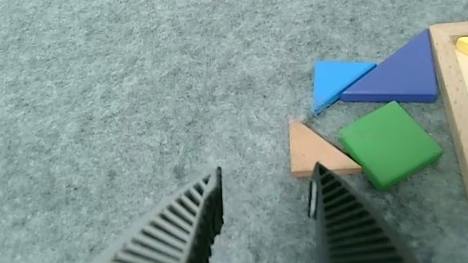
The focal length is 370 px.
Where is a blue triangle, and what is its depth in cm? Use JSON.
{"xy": [404, 78], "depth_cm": 19.3}
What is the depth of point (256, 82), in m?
0.202
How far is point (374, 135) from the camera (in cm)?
17.3
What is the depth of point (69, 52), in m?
0.224
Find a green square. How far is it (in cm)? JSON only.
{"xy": [386, 141], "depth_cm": 17.1}
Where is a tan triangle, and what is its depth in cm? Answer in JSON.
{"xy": [309, 147], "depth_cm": 17.9}
